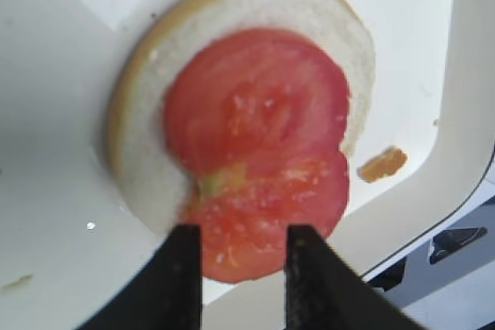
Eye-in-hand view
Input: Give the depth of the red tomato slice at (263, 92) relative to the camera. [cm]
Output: 14.4 centimeters
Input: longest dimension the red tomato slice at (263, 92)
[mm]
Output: 54 millimeters
